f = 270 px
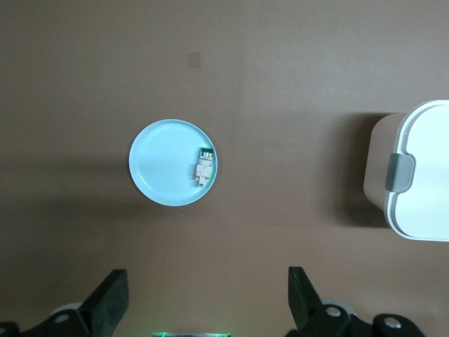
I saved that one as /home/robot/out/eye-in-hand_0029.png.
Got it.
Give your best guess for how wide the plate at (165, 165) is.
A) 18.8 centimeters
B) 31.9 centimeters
A) 18.8 centimeters
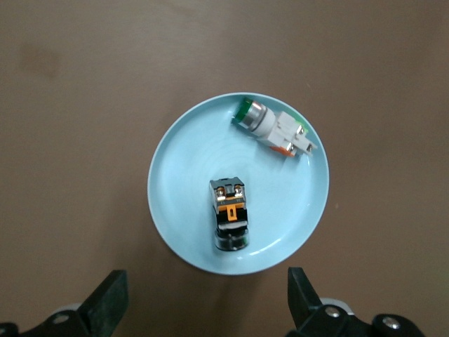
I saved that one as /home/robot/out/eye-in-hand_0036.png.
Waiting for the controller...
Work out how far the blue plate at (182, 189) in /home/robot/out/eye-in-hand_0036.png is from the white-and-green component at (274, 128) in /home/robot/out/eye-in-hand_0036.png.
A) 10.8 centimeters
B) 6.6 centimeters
A) 10.8 centimeters
